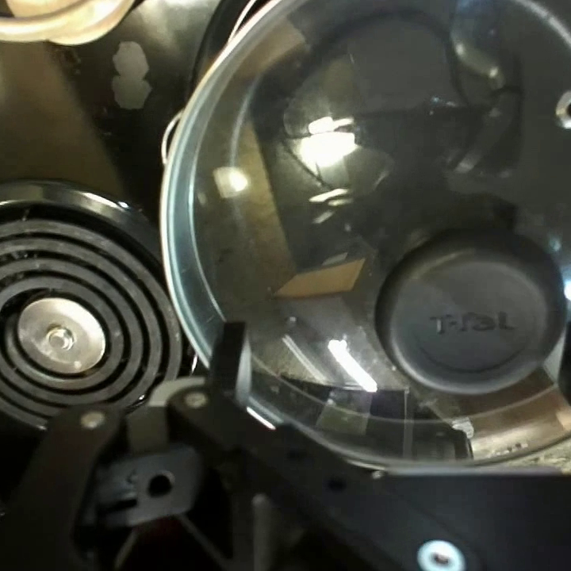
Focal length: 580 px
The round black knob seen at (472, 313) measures 5.1 centimetres across.
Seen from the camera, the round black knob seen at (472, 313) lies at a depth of 16.4 centimetres.
